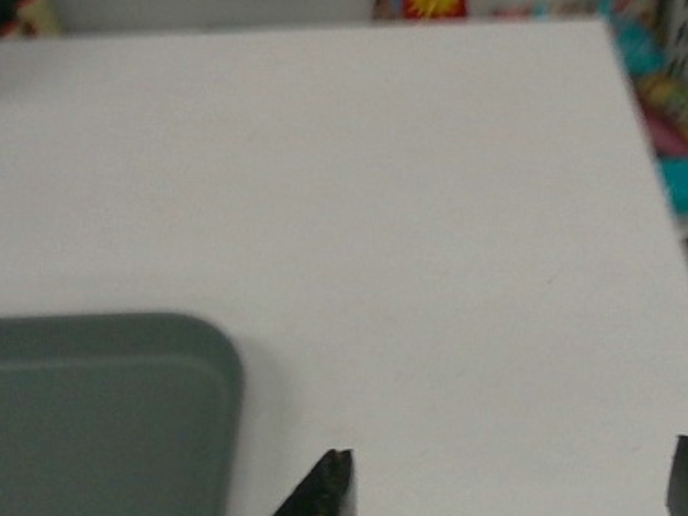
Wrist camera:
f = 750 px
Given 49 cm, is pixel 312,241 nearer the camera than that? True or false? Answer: true
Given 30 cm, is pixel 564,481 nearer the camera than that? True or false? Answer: true
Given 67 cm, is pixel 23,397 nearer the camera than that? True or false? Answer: true
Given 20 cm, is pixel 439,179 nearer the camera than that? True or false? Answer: false
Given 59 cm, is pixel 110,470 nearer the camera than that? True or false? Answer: true
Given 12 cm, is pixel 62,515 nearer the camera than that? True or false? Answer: false
